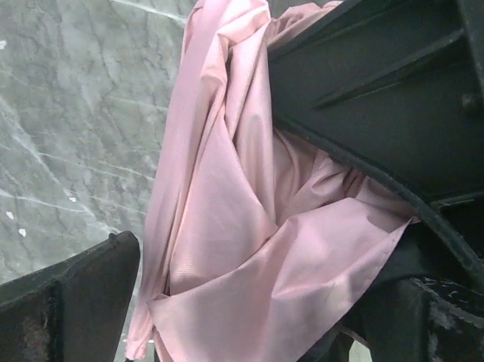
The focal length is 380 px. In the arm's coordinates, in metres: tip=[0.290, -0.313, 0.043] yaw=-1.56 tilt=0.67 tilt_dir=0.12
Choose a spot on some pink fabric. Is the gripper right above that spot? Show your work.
Pink fabric: at (275, 227)
Where the gripper would land: (244, 242)
Offset right in the image ~ 0.013 m
Offset up in the image ~ 0.014 m
Image right, in the arm's axes = (cos(yaw), sin(yaw)) = (cos(-1.56), sin(-1.56)) = (0.011, -1.000)
Image up, in the arm's axes = (-sin(yaw), cos(yaw)) = (1.000, 0.011)
Move = offset right * image right + offset up * image up = 0.013 * (0.011, -1.000) + 0.014 * (1.000, 0.011) = (0.014, -0.013) m
New position = tip + move = (0.290, -0.313) + (0.014, -0.013) = (0.304, -0.326) m
Length of the move = sqrt(0.014**2 + (-0.013)**2) = 0.019 m
Lined up (within 0.02 m)? 0.019 < 0.02, so yes
